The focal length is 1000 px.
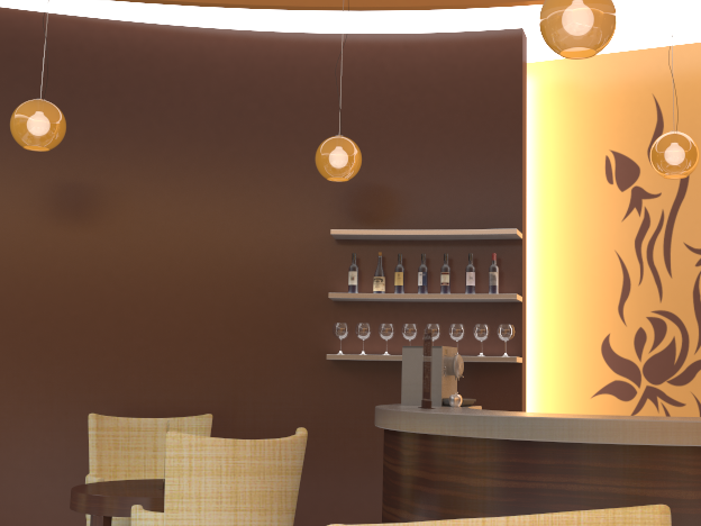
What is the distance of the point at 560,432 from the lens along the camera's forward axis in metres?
4.15

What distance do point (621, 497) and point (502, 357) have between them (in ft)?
8.61

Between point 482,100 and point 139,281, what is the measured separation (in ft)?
9.08

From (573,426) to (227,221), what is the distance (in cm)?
377

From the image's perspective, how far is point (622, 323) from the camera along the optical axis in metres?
7.34

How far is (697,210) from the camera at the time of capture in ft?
23.5

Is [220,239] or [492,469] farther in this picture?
[220,239]

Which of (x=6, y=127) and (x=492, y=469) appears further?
(x=6, y=127)

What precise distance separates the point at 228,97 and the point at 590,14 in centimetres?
417

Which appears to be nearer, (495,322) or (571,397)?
(495,322)

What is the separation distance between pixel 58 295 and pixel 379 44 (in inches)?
114

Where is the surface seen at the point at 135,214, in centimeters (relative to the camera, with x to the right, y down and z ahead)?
(-152, -35, 723)

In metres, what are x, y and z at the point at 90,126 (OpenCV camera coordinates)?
(-1.85, -0.98, 7.24)

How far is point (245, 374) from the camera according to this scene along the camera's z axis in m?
7.17

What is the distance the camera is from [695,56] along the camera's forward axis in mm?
7278

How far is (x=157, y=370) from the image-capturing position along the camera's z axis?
23.4 ft

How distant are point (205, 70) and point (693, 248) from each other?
383cm

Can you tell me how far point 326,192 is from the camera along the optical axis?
7.30 metres

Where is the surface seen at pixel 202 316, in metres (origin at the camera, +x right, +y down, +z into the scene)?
(-1.04, 0.37, 7.20)

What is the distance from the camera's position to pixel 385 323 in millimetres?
7139

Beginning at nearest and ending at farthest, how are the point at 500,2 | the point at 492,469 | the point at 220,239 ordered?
the point at 492,469 < the point at 500,2 < the point at 220,239

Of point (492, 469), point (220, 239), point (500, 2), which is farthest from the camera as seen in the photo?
point (220, 239)

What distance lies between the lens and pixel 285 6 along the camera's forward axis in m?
7.08
